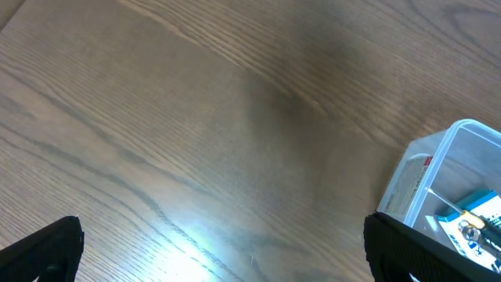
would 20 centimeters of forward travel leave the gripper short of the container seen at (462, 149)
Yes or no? Yes.
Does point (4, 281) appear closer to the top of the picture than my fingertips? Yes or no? No.
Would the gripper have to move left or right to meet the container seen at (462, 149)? Hmm, right.
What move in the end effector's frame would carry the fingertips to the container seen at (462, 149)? Move 33.0 centimeters to the right, 12.5 centimeters down and 26.9 centimeters forward.
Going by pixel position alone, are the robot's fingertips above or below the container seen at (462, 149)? In the image, the robot's fingertips are below the container seen at (462, 149).
